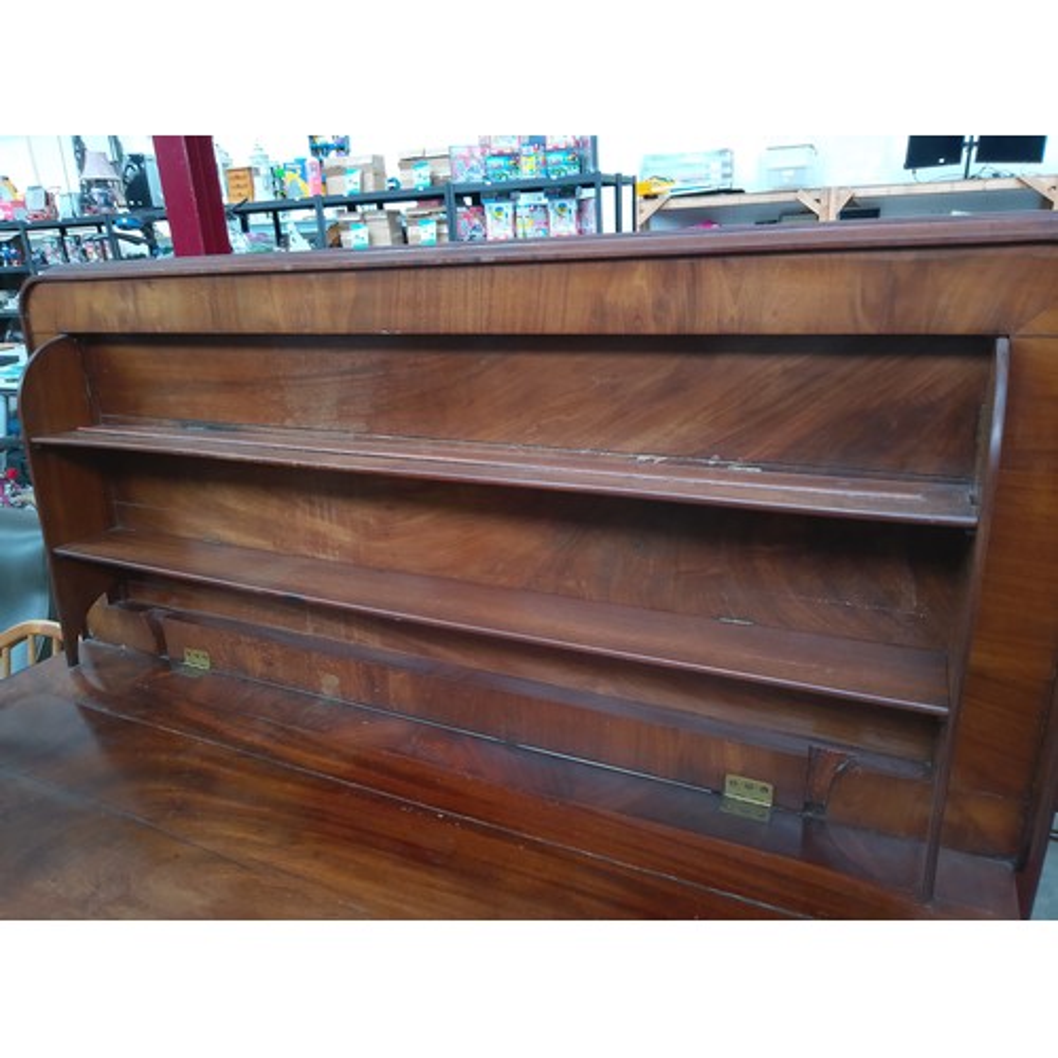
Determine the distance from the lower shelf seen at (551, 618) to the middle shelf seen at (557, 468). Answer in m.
0.19 m.

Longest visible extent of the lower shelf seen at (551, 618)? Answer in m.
1.12 m.

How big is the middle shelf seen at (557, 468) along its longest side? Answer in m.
1.12 m.

